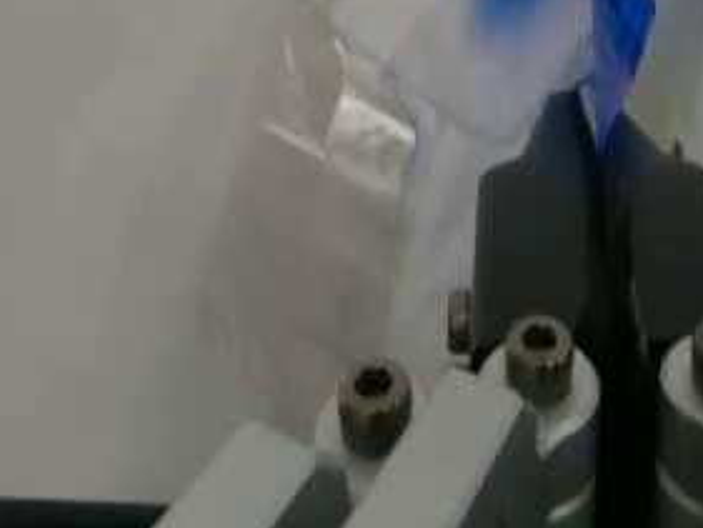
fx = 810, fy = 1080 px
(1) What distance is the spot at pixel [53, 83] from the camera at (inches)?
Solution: Roughly 15.2 in.
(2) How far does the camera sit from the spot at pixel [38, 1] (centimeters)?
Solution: I'd say 36.4 cm.
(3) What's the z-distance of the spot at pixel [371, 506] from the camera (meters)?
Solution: I'd estimate 0.070 m.
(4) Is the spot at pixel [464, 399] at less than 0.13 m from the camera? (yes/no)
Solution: yes
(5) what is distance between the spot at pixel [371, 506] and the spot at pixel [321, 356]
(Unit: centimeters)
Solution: Straight line: 31.9 cm.
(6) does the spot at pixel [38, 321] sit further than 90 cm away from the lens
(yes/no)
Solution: no
